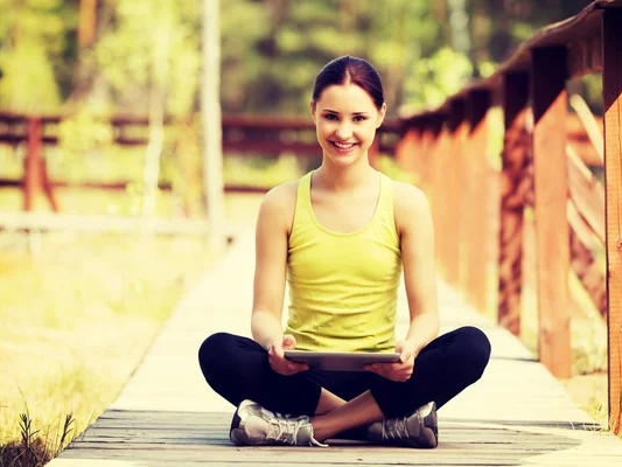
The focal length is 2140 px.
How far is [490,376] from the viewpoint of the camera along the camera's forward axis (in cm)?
866

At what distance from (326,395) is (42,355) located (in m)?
4.78

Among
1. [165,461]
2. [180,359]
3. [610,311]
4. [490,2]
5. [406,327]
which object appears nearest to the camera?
[165,461]

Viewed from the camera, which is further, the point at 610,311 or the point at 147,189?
the point at 147,189

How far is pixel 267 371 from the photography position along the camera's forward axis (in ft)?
20.3

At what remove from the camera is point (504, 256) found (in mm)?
12109

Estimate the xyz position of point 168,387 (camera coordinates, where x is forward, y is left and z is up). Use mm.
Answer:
(8145, 542, -584)

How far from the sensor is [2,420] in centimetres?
757

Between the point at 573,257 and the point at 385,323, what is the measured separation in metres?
6.32

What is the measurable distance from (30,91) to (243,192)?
90.8 ft

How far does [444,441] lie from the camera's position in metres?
6.42

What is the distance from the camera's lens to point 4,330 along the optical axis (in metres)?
11.8

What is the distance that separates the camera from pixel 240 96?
243 feet

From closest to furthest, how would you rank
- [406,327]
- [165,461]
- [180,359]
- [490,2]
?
[165,461] → [180,359] → [406,327] → [490,2]

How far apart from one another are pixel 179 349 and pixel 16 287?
23.8ft

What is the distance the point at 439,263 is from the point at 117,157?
19278 mm

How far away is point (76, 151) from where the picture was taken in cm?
2871

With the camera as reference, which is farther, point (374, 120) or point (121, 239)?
point (121, 239)

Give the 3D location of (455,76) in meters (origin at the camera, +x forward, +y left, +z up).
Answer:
(31.26, -2.12, 2.29)

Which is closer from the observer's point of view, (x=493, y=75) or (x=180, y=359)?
(x=180, y=359)

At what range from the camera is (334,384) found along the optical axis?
6589 millimetres

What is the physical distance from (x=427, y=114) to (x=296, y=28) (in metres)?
47.3

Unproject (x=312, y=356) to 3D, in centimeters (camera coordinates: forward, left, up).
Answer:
(551, 0, -32)
